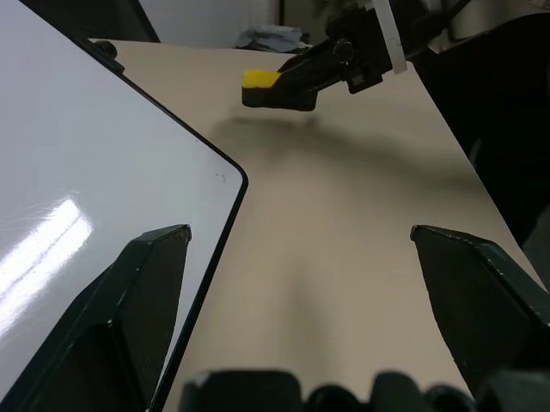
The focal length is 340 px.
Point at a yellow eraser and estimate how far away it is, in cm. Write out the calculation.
Location: (259, 80)
Endpoints: (242, 78), (277, 78)
Apparent size = 277 - 242 = 35 px
True size ≈ 3.2 cm
Depth = focal length · true size / apparent size = 340 · 3.2 / 35 = 31.1 cm
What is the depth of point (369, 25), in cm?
24.0
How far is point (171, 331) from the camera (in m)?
0.09
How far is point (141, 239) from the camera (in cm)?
8.1
